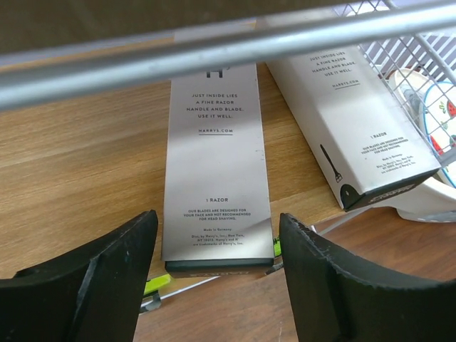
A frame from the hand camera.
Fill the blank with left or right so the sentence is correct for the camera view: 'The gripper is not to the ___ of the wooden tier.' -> left
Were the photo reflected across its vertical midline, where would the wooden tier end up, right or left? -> right
